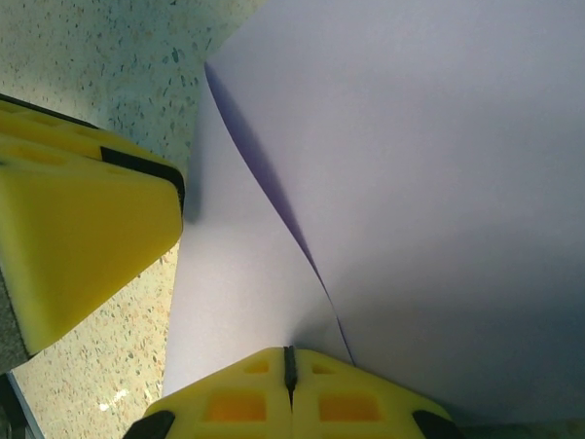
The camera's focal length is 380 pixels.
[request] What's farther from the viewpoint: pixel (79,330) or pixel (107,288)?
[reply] pixel (79,330)
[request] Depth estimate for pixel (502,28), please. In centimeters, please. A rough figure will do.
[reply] 6cm
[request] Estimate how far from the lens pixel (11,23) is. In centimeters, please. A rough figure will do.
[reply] 24cm
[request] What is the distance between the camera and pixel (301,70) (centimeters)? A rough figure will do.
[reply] 9cm
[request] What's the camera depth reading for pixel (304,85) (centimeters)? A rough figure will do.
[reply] 9cm
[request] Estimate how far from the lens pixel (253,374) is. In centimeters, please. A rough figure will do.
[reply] 8cm
